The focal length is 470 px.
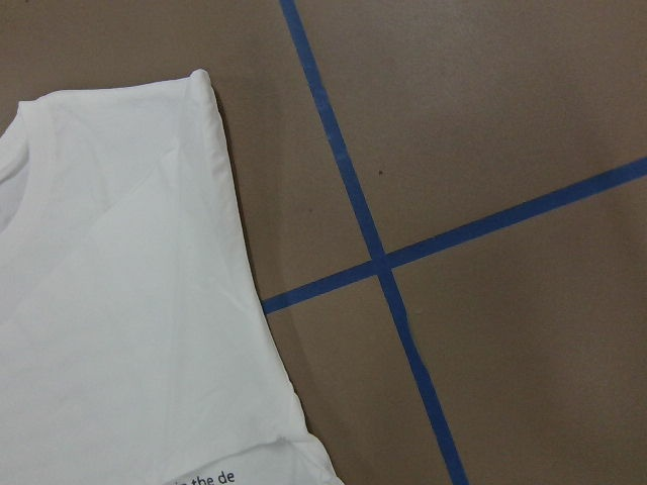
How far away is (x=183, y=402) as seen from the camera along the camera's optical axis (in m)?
0.34

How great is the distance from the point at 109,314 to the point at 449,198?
0.27 m

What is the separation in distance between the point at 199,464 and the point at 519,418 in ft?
0.72

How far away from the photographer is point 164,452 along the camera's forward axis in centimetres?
34.6

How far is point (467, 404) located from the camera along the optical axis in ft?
0.95

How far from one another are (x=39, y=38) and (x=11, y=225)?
163 mm

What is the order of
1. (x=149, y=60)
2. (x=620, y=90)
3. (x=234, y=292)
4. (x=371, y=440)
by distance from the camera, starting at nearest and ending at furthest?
(x=620, y=90), (x=371, y=440), (x=234, y=292), (x=149, y=60)

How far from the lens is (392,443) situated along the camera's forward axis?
0.992ft

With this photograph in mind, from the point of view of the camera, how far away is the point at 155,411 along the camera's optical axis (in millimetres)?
349

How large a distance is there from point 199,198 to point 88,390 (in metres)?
0.18

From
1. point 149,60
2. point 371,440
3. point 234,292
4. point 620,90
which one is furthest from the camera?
point 149,60

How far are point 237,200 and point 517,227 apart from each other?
0.19 metres

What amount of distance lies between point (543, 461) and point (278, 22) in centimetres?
33.6

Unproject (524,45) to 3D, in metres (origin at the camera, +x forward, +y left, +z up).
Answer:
(0.287, -0.123, 0.120)

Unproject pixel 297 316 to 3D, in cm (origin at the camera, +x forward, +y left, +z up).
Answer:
(32.4, 1.9, -5.3)

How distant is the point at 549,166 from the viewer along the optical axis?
0.28 metres

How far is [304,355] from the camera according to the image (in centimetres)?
32.2

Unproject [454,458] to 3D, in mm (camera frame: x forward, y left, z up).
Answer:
(291, -81, -136)

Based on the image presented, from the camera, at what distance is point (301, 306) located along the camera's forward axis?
1.061 ft

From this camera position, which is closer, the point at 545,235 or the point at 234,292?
the point at 545,235

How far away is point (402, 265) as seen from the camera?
0.999ft

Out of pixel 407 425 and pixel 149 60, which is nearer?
pixel 407 425

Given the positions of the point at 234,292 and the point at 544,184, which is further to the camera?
the point at 234,292
